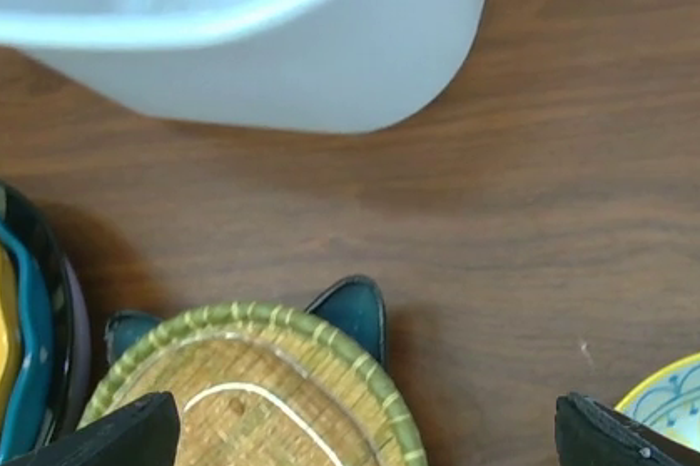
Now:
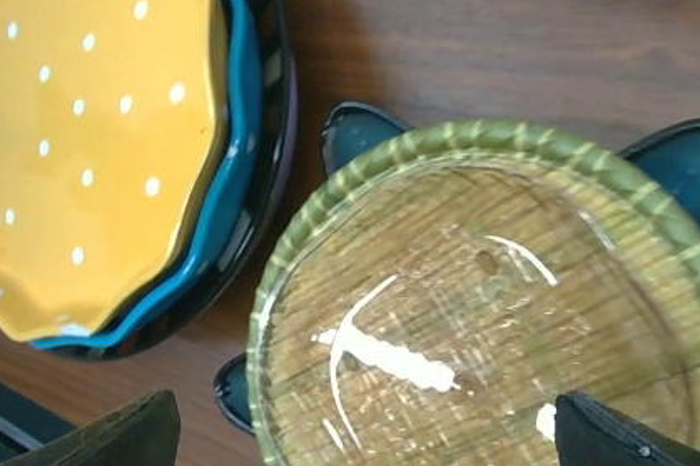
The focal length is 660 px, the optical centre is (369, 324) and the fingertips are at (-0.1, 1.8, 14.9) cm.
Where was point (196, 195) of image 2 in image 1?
out of view
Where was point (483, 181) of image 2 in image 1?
[219, 347]
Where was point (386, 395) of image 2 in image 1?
out of view
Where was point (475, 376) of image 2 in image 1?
out of view
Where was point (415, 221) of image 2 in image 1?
[179, 388]
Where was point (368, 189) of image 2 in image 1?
[140, 372]
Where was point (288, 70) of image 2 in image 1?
[70, 298]
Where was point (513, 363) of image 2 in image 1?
out of view
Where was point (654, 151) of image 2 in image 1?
[328, 303]
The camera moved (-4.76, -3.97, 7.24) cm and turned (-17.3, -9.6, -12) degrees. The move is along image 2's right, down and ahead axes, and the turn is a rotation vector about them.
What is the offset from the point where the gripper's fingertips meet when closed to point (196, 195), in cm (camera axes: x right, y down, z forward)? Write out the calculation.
In image 1: out of view, so can't triangulate
Estimated depth ≈ 23.7 cm
Right of the camera = (x − centre x) × depth / focal length = (196 − 369) × 23.7 / 660 = -6.2 cm
Down from the camera = (y − centre y) × depth / focal length = (195 − 324) × 23.7 / 660 = -4.6 cm
Offset = (right, down, depth) − fingertips = (-6.2, -4.6, 23.7) − (-0.1, 1.8, 14.9) = (-6.1, -6.4, 8.8) cm
Between the fingers? no
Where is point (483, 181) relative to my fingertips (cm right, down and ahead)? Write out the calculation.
In image 1: (219, 347)
Lens distortion: small
Corrected for the turn = (219, 347) rotated by (17.3, 9.6, 12) degrees = (348, 125)
Parallax in x = 348 − 483 = -135 px
Pixels from centre = 348 − 369 = -21 px
Depth = (focal length × move right − pixels from centre × move ahead) / parallax = (660 × (-4.76) − (-21) × 7.24) / (-135) = (-3141.6 − (-152.04)) / (-135) = -2989.56 / (-135) = 22.1 cm
Right of the camera = (x − centre x) × depth / focal length = (483 − 369) × 22.1 / 660 = 3.8 cm
Down from the camera = (y − centre y) × depth / focal length = (181 − 324) × 22.1 / 660 = -4.8 cm
Offset = (right, down, depth) − fingertips = (3.8, -4.8, 22.1) − (-0.1, 1.8, 14.9) = (3.9, -6.6, 7.2) cm
Between the fingers? no
